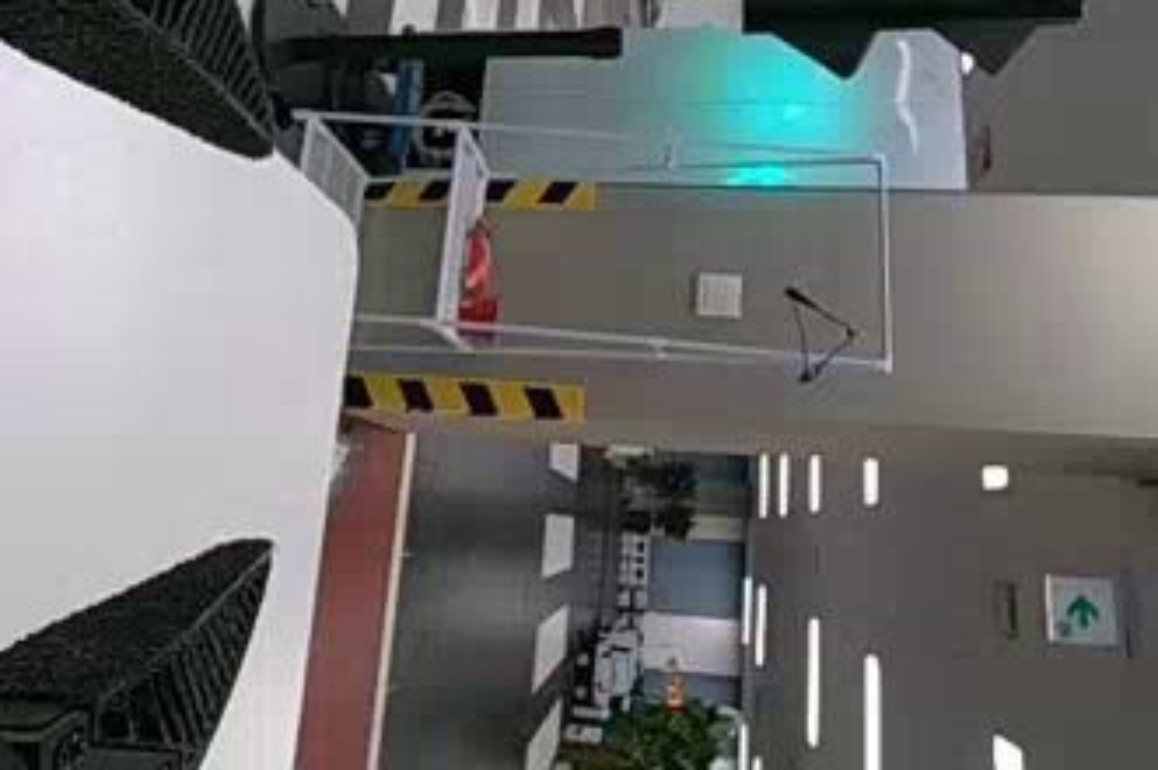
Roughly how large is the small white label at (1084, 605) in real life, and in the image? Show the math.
Real span ≈ 22.9 cm
Opposite edges: (1084, 579), (1084, 645)
Span in the image = 645 - 579 = 66 px
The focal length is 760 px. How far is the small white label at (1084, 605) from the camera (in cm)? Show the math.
Depth = focal length · real span / span in the image = 760 · 22.9 / 66 = 263.7 cm
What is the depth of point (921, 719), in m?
4.736
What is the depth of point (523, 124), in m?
2.456
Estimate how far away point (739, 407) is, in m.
2.081
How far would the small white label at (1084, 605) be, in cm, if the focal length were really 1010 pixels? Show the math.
Depth = focal length · real span / span in the image = 1010 · 22.9 / 66 = 350.4 cm
